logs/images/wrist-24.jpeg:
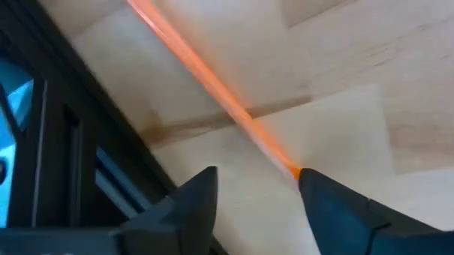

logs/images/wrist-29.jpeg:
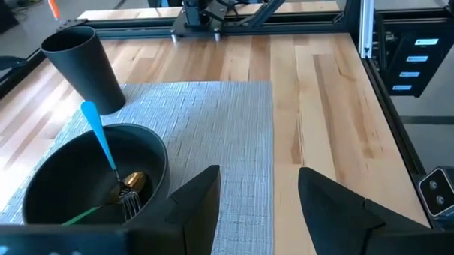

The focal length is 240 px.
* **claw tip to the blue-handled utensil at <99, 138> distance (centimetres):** 26.8
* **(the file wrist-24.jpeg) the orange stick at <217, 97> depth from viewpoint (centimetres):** 10.6
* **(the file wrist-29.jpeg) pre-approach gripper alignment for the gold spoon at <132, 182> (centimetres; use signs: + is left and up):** +15.0, -10.4
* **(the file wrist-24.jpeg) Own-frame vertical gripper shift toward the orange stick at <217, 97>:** up
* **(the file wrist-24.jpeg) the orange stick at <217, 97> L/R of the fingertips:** left
